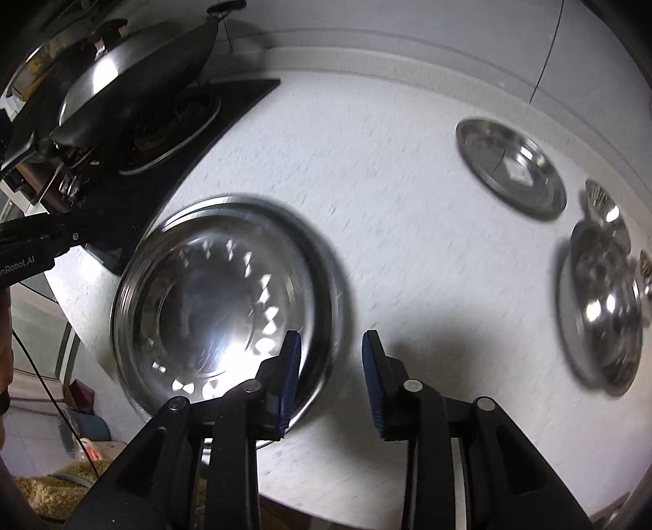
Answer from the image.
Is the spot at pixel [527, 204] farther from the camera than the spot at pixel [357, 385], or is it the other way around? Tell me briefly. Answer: I'd go with the spot at pixel [527, 204].
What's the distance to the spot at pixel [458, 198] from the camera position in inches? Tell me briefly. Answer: 8.6 inches, roughly.
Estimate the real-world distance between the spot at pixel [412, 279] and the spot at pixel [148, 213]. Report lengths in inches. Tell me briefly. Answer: Approximately 11.4 inches.
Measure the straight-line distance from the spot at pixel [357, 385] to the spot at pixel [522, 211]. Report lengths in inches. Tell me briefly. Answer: They're about 9.8 inches apart.
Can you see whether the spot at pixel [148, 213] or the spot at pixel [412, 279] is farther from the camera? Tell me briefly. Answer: The spot at pixel [148, 213] lies farther out.
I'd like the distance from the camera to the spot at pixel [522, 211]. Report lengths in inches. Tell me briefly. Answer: It's about 8.3 inches away.
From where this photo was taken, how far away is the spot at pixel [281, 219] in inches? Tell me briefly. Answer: 7.9 inches or so.
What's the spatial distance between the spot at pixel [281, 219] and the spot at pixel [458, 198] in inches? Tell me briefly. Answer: About 6.8 inches apart.
